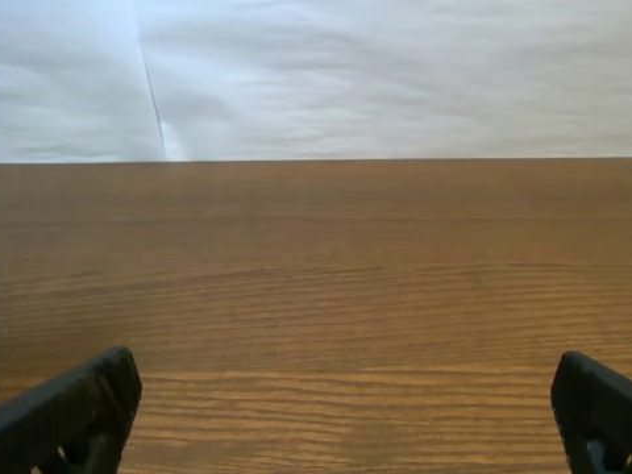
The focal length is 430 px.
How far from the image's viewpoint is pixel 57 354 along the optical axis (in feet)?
1.108

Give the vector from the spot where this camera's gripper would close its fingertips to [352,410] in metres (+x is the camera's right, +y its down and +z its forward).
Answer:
(0.018, 0.083, 0.183)

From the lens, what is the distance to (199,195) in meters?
0.553

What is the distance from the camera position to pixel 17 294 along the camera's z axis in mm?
403

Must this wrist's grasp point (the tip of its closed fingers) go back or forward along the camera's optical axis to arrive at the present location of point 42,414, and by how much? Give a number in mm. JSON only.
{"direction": "back", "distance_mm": 25}

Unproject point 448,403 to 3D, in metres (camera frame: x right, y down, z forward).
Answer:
(0.089, 0.112, 0.282)

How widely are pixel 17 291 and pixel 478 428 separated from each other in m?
0.404

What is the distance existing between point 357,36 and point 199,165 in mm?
280

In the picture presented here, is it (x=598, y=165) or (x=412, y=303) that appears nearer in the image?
(x=412, y=303)

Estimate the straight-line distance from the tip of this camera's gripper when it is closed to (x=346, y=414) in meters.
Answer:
0.201

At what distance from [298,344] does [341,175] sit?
0.308m

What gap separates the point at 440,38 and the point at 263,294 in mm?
395

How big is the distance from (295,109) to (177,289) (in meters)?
0.315

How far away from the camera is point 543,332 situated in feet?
1.090

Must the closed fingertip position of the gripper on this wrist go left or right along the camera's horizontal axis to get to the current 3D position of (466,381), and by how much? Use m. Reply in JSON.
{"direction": "right", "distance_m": 0.100}

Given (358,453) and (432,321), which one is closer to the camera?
(358,453)

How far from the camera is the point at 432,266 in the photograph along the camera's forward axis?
0.412 metres

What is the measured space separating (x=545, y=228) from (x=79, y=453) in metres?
0.483

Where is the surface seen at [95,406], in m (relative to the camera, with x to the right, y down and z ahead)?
(-0.042, 0.032, 0.084)

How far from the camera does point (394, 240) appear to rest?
453 millimetres

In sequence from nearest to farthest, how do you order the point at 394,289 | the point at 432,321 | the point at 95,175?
the point at 432,321
the point at 394,289
the point at 95,175

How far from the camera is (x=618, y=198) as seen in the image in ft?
1.680

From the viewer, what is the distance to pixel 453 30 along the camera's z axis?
1.751 feet

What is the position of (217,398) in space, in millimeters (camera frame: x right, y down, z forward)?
(-66, 110, 296)

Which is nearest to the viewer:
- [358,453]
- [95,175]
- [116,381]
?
[116,381]

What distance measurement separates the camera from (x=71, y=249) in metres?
0.459

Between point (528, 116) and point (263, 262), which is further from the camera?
point (528, 116)
